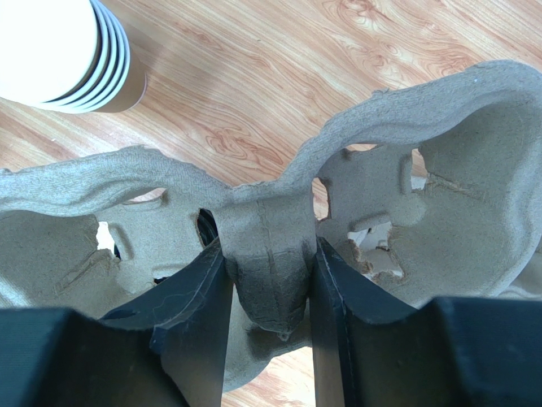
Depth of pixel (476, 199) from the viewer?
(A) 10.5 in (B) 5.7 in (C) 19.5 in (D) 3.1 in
(B) 5.7 in
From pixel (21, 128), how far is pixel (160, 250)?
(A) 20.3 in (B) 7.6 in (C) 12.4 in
(C) 12.4 in
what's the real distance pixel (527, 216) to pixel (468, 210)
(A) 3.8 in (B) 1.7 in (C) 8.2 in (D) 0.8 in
(D) 0.8 in
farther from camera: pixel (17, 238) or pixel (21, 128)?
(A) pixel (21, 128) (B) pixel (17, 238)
(A) pixel (21, 128)
